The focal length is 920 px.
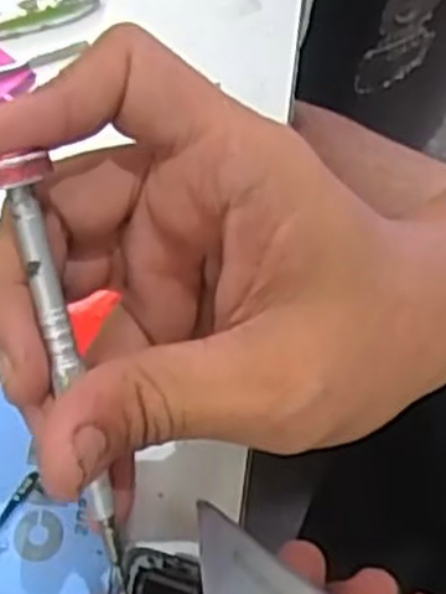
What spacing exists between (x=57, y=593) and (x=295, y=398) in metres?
0.10

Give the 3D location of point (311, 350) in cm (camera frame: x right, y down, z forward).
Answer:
(2.1, 1.2, 22.3)

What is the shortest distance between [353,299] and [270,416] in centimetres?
3.4

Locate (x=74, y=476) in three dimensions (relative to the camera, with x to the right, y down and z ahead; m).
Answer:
(-0.032, 0.038, 0.203)

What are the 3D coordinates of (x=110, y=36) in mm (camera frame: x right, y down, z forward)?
(-28, -64, 222)

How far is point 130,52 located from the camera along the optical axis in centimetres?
22.0

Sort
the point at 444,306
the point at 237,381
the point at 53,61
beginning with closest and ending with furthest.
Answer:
the point at 237,381 → the point at 444,306 → the point at 53,61

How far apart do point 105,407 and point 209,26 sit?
21.8 centimetres

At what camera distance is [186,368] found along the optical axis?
0.23 meters

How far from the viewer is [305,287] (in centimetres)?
22.4

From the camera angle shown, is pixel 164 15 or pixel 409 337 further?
pixel 164 15

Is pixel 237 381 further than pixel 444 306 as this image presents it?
No

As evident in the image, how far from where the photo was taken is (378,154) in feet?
2.08

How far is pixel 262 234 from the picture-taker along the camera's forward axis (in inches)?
8.82

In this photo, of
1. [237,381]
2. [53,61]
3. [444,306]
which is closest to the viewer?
[237,381]

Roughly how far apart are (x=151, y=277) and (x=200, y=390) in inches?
1.69

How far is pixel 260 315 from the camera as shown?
0.748ft

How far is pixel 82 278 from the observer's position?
0.827 ft

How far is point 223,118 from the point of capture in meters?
0.22

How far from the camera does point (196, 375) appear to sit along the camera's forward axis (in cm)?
22.4

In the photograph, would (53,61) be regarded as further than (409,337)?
Yes

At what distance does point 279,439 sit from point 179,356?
1.22 inches

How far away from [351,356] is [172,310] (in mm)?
56
